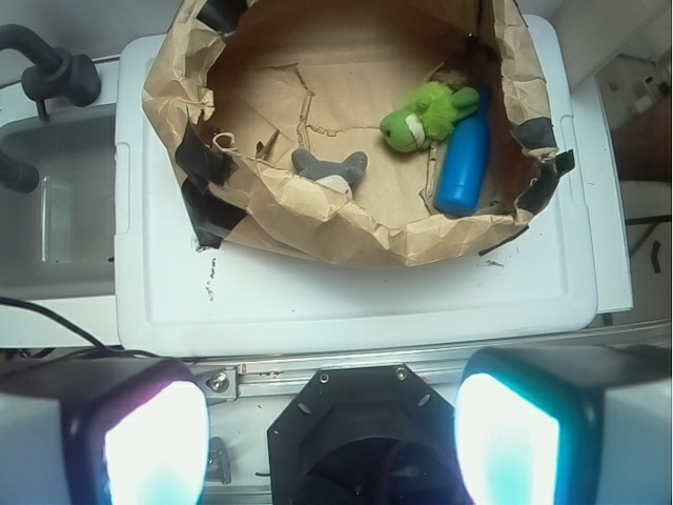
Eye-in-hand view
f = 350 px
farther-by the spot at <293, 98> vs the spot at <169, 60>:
4.2 inches
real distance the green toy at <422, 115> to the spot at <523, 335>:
7.8 inches
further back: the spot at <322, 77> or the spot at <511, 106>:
the spot at <322, 77>
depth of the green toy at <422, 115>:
10.6 inches
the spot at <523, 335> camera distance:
11.1 inches
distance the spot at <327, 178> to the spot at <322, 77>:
4.5 inches
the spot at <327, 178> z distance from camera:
10.2 inches
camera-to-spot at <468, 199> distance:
10.5 inches
